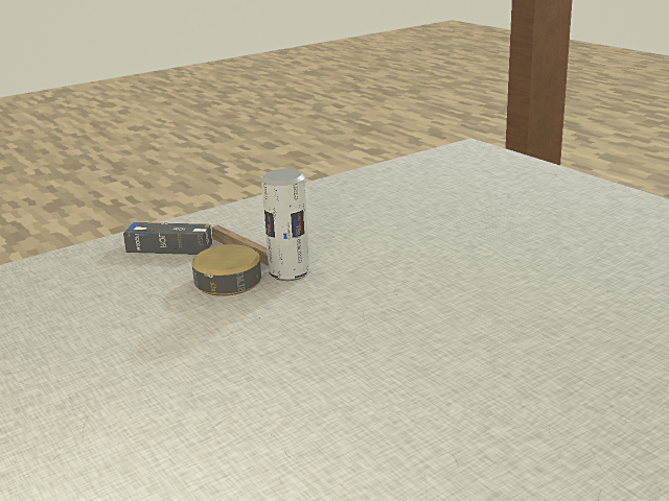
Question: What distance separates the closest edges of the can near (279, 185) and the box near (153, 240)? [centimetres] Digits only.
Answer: 11.0

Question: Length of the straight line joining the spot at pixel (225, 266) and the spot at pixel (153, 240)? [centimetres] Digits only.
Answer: 17.1

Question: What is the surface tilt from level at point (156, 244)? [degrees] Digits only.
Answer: 90

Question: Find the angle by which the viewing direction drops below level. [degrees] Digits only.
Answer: 24

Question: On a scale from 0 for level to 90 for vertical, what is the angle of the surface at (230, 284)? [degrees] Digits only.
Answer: 90

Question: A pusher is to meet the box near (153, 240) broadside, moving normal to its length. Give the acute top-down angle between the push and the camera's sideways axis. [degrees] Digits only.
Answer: 80

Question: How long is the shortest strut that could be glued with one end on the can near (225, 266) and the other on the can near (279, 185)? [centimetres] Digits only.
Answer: 1.0

